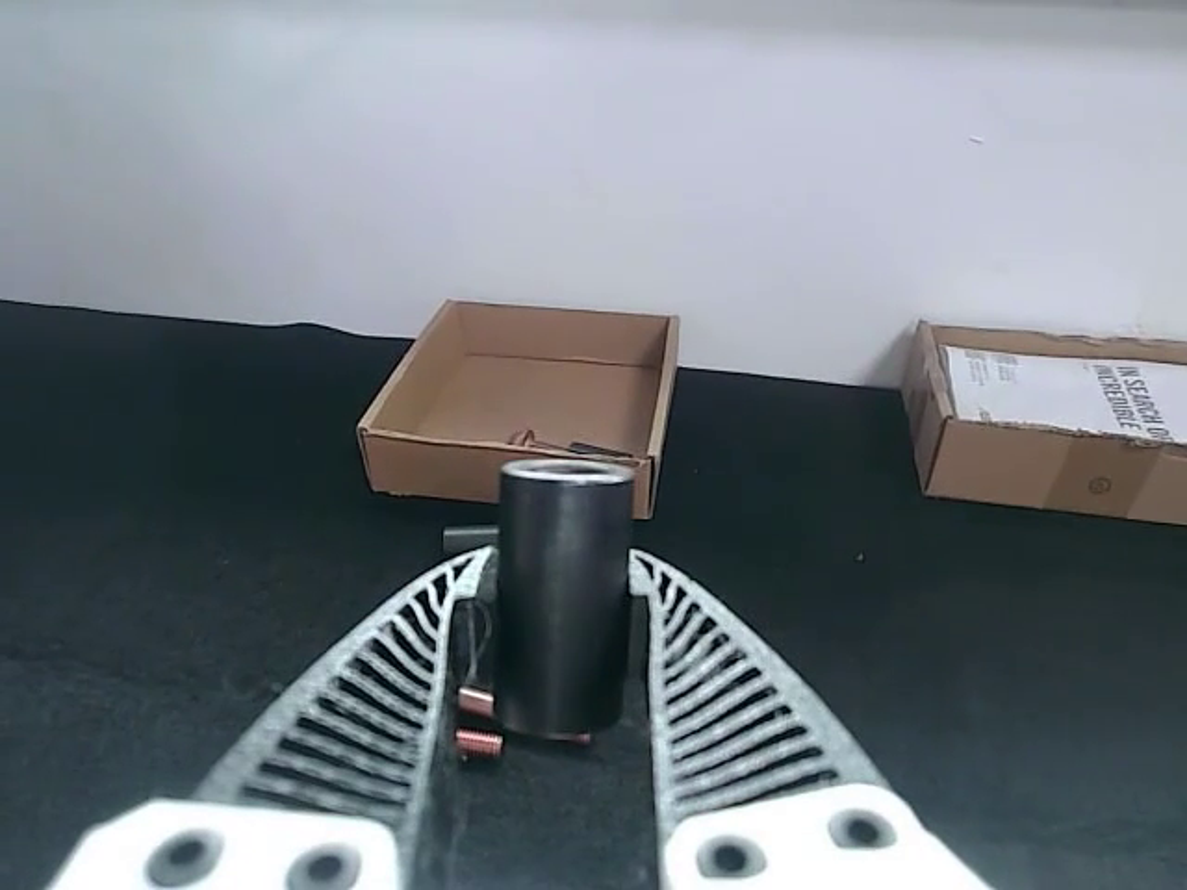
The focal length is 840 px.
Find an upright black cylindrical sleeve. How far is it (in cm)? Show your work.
Position in the image: (562, 612)
Endpoints: (498, 598), (629, 601)
Apparent size = sqrt((629 - 498)**2 + (601 - 598)**2) = 131 px
Real size ~ 1.9 cm
Distance from the camera = focal length * real size / apparent size = 840 * 1.9 / 131 = 12.2 cm
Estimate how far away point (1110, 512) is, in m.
0.449
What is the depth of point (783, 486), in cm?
48.5
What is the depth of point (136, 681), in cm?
36.8
